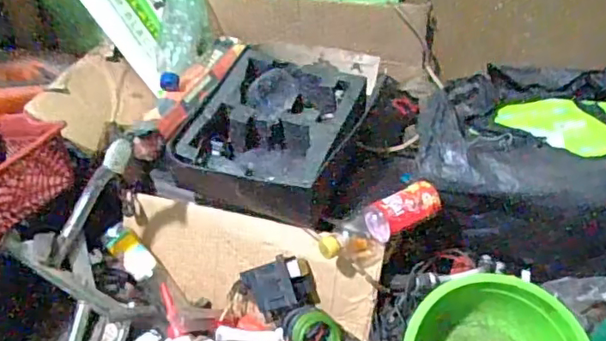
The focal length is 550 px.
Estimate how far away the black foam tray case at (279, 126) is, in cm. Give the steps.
Edges: (192, 110), (354, 156)
Actual size ~ 26.1 cm
Apparent size = sqrt((354 - 192)**2 + (156 - 110)**2) = 168 px
Distance = focal length * actual size / apparent size = 550 * 26.1 / 168 = 85.4 cm
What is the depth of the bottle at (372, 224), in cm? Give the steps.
Edges: (319, 250), (439, 194)
Actual size ~ 18.6 cm
Apparent size = sqrt((439 - 319)**2 + (250 - 194)**2) = 132 px
Distance = focal length * actual size / apparent size = 550 * 18.6 / 132 = 77.5 cm
